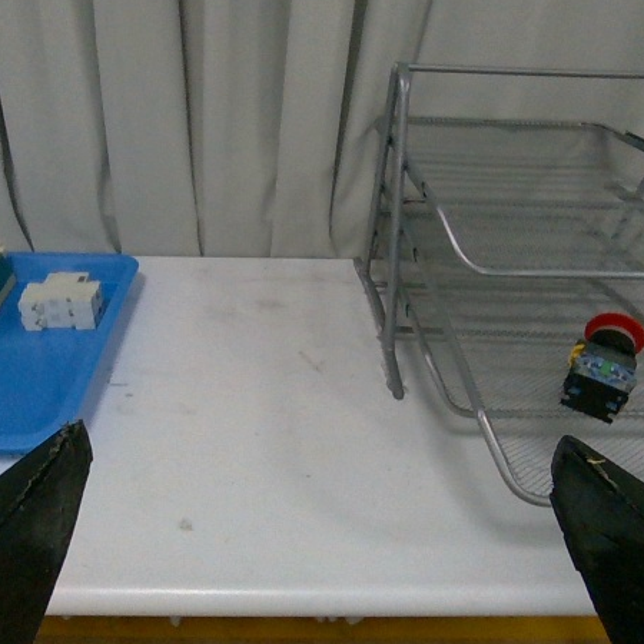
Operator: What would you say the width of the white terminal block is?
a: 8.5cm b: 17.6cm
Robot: a
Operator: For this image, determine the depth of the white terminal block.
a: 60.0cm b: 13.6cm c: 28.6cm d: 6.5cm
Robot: a
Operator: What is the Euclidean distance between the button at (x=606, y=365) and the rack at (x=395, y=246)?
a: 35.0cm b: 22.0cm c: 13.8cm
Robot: b
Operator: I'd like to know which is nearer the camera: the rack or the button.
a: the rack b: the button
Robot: b
